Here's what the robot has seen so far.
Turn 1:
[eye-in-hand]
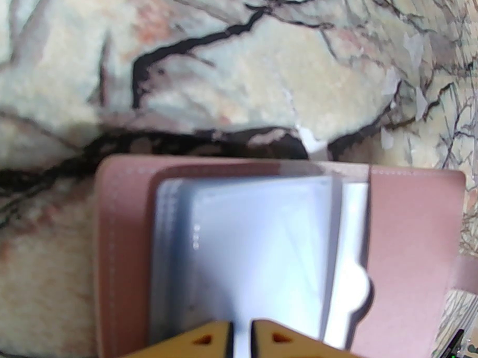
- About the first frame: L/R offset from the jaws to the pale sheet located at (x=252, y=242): 0.3 inches right
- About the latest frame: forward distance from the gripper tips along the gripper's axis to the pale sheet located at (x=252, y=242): 0.4 inches
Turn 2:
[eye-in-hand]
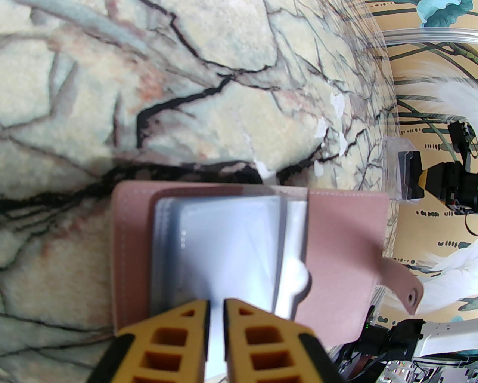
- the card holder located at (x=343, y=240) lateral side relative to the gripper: Right
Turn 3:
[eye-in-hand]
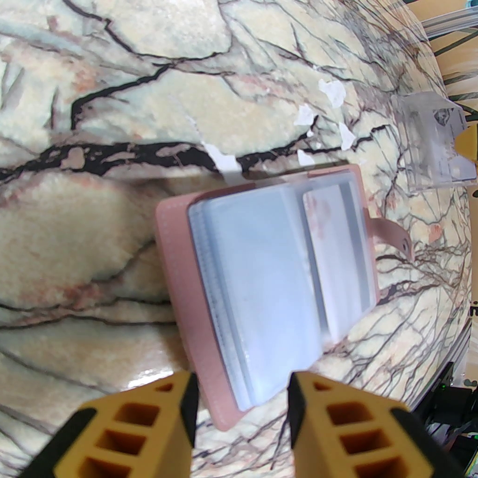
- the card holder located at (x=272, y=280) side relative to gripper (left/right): Right
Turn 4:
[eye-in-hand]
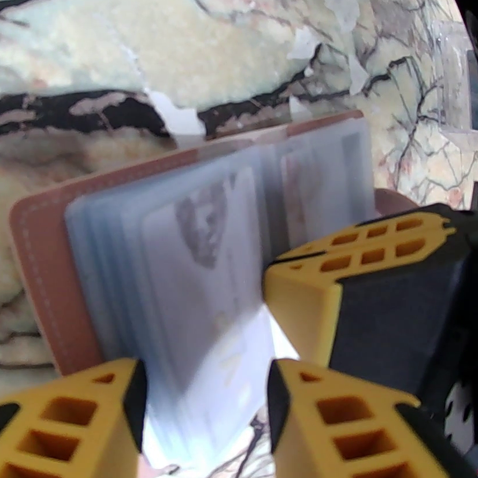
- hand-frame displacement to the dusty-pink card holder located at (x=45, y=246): 1.3 inches left, 1.2 inches up and 0.4 inches forward
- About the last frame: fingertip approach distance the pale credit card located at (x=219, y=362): 0.5 inches
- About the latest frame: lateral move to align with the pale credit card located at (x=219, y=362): 0.3 inches right
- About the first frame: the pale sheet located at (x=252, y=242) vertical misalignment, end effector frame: 0.9 inches up
